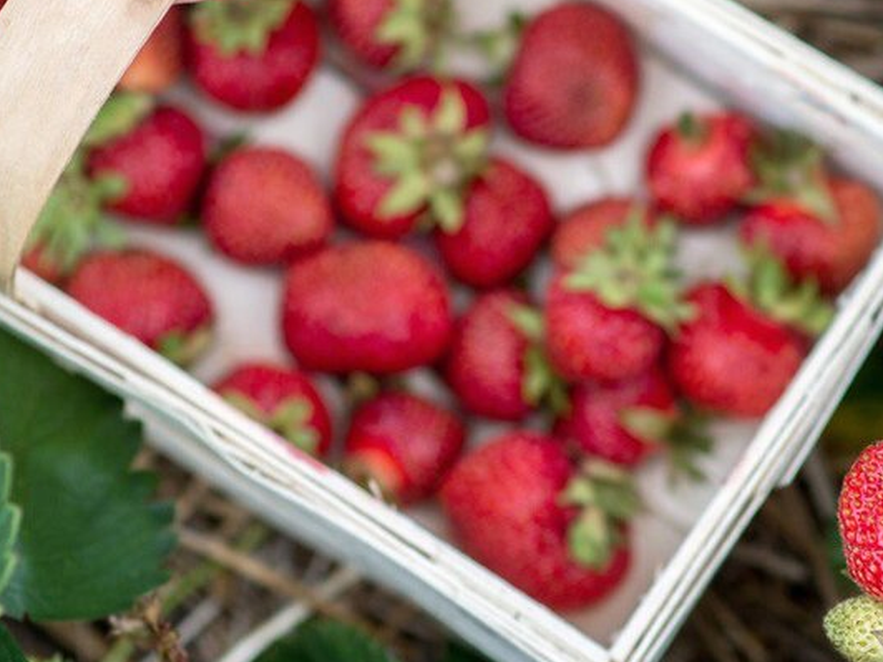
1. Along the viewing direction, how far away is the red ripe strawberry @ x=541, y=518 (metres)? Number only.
0.607
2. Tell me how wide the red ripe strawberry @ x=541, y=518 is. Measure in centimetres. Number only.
3.6
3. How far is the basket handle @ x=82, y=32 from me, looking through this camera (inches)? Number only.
19.5
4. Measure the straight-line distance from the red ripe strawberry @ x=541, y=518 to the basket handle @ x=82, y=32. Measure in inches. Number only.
7.2
